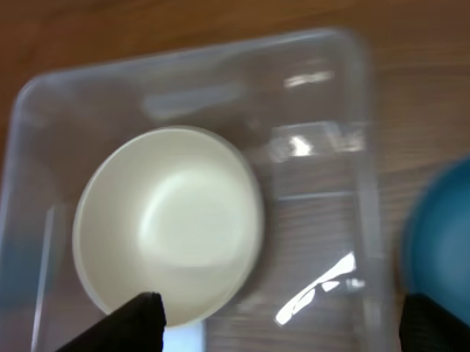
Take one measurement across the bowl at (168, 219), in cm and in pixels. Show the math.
Real size ≈ 16.2 cm
Opposite edges: (78, 205), (261, 244)
Size in the image = sqrt((261 - 78)^2 + (244 - 205)^2) = 187 px
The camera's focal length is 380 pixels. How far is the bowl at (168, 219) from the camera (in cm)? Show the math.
Depth = focal length * real size / size in the image = 380 * 16.2 / 187 = 32.9 cm
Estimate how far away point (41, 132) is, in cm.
30.9
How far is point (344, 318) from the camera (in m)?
0.330
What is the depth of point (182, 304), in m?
0.324
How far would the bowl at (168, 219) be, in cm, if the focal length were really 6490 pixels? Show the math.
Depth = focal length * real size / size in the image = 6490 * 16.2 / 187 = 562.2 cm
